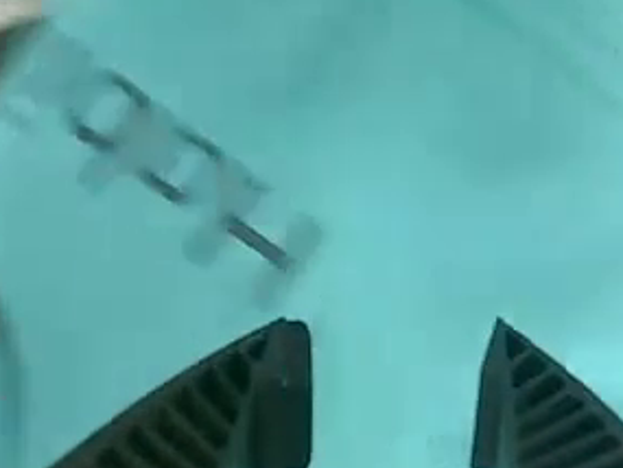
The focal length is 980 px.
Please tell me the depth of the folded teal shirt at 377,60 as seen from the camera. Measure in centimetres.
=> 16.5 cm.
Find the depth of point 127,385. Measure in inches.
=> 6.6 in.
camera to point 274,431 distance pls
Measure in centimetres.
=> 12.1 cm.
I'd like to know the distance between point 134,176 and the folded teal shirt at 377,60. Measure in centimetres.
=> 4.5 cm.
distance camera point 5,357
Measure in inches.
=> 6.5 in.
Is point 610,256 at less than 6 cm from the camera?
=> No.
